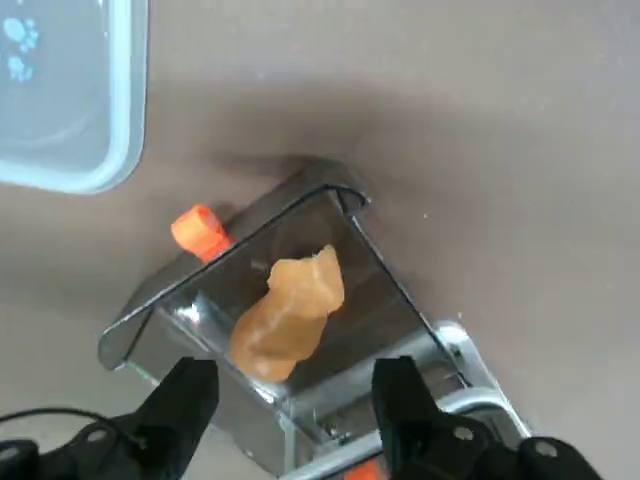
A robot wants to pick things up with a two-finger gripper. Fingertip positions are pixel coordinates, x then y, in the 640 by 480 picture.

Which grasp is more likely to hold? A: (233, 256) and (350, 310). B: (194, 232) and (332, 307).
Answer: A

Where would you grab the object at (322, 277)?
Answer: [[241, 267], [339, 313]]

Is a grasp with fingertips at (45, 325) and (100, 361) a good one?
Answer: No

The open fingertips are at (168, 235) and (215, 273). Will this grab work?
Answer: Yes

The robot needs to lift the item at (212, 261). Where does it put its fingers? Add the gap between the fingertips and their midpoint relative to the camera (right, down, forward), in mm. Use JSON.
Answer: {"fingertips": [[161, 239], [206, 278]], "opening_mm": 27, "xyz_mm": [-64, 7, 179]}

